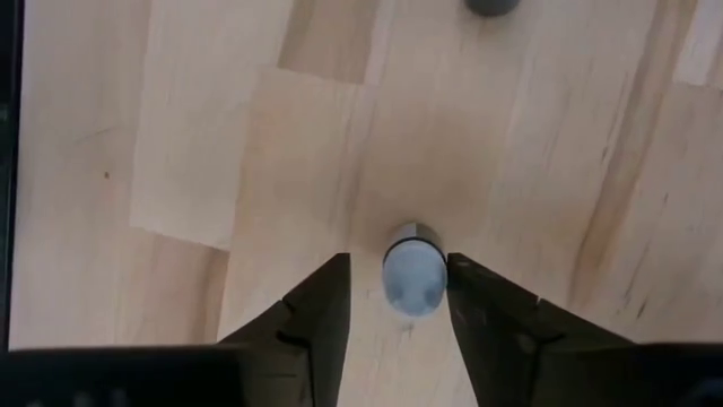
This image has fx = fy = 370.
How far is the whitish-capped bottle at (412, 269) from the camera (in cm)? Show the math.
Physical size ≈ 1.7 cm
Edge pixels: (383, 265), (446, 274)
Size in pixels = √((446 − 383)² + (274 − 265)²) = 64 px
Distance from the camera = focal length × physical size ÷ size in pixels = 370 × 1.7 ÷ 64 = 9.8 cm
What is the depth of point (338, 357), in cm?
8.3
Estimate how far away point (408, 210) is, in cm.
12.8
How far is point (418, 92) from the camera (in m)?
0.123
